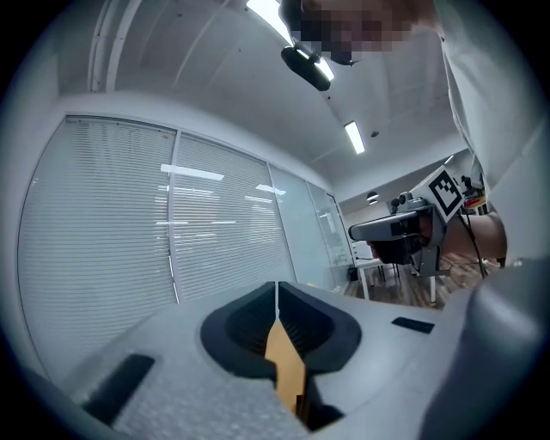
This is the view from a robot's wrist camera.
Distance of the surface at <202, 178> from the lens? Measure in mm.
903 mm
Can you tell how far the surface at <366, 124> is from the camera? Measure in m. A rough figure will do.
2.22 m
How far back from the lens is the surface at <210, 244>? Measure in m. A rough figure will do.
0.82 m
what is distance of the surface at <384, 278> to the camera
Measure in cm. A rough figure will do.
194 cm
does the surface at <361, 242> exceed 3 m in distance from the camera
No
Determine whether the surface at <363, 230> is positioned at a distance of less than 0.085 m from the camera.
No
